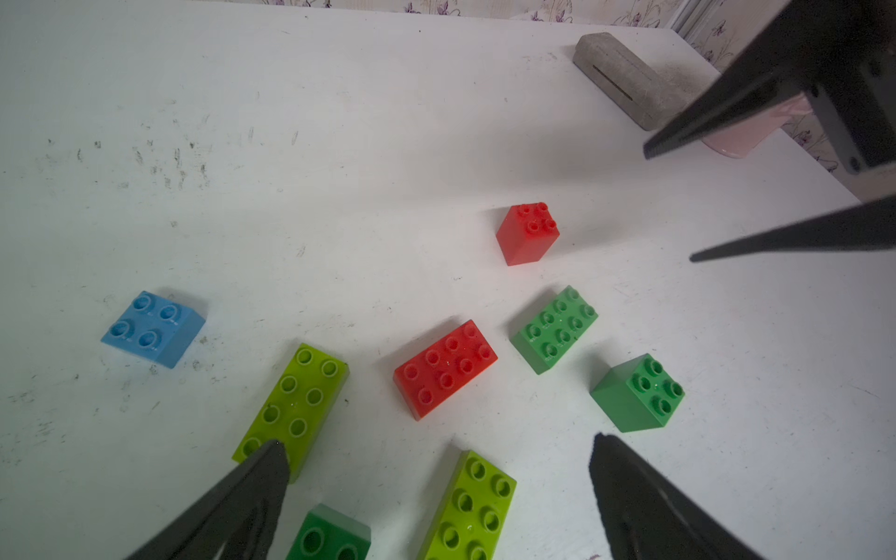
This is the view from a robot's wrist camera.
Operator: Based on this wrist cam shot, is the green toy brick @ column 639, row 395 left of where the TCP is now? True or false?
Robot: False.
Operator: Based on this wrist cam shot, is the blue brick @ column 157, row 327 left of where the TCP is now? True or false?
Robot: True.
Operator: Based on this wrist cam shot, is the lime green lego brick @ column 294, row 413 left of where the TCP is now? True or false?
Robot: True.
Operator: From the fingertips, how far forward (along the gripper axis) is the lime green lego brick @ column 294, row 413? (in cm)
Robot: 6.0 centimeters.
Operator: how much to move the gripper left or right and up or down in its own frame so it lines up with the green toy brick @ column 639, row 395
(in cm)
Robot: Right: 12.4 centimeters, down: 6.4 centimeters.
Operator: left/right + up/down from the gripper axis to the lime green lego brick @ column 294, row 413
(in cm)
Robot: Left: 8.2 centimeters, down: 5.3 centimeters.
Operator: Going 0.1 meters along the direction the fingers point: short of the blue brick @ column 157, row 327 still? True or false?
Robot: False.
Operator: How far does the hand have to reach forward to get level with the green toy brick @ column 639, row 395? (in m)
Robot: 0.082 meters.
